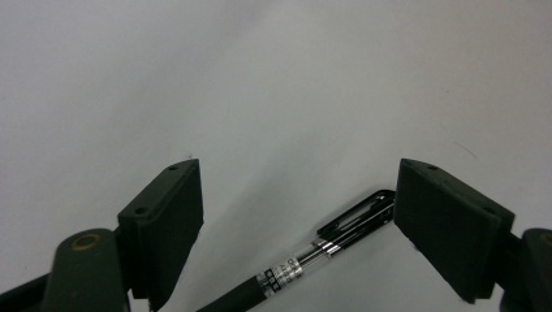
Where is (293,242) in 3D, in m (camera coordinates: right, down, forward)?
(0.010, 0.044, 0.141)

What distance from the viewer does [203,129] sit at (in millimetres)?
151

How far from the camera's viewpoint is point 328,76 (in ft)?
0.528

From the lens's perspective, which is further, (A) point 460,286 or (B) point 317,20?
(B) point 317,20

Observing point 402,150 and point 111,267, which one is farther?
point 402,150

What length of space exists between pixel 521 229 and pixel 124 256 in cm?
18.6

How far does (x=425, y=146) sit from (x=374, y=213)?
50 mm

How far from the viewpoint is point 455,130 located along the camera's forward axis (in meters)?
0.158

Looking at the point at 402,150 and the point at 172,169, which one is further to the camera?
the point at 402,150

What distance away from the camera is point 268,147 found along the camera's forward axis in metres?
0.151

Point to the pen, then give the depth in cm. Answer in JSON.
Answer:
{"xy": [313, 256], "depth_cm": 13.6}

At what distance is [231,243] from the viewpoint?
14.0 cm

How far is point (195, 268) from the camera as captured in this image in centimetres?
13.7

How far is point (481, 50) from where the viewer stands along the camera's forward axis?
0.554 ft

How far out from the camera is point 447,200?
0.248ft

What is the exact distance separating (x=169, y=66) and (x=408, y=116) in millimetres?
137

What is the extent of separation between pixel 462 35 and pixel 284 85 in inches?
4.52

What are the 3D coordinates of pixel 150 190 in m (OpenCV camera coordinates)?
(-0.034, 0.010, 0.076)
